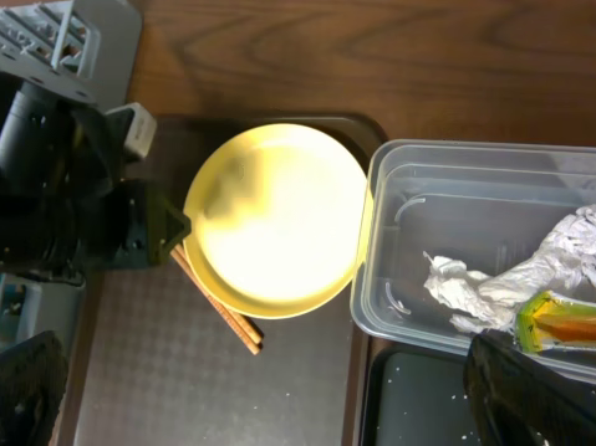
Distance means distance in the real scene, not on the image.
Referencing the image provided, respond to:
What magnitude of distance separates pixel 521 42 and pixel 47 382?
43.7cm

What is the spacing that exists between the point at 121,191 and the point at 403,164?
0.200 metres

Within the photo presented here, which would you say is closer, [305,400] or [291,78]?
[305,400]

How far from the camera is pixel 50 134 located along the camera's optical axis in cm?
19.6

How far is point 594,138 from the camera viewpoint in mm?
351

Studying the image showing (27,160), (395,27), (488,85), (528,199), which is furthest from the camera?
(395,27)

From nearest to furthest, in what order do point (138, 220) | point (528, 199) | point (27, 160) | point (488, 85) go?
point (27, 160), point (138, 220), point (528, 199), point (488, 85)

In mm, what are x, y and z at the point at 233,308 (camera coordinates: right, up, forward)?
(-61, -80, 375)

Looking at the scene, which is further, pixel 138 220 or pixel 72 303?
pixel 72 303

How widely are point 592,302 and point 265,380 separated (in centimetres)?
26.1

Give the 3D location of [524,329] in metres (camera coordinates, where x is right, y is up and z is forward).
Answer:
(0.161, -0.077, 0.304)

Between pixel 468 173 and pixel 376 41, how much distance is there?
6.68 inches

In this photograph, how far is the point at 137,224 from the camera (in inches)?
11.03

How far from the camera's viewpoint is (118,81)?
45.8 centimetres

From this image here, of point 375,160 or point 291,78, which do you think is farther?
point 291,78

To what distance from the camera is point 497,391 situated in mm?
87

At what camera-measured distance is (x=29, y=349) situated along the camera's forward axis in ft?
0.254

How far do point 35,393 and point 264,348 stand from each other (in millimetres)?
306

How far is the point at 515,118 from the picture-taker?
0.367 metres

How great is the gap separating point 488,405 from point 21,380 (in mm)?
97

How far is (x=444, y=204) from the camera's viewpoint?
1.190 feet

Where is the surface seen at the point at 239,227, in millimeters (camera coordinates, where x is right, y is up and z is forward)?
(-59, -5, 403)

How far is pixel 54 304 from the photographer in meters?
0.395
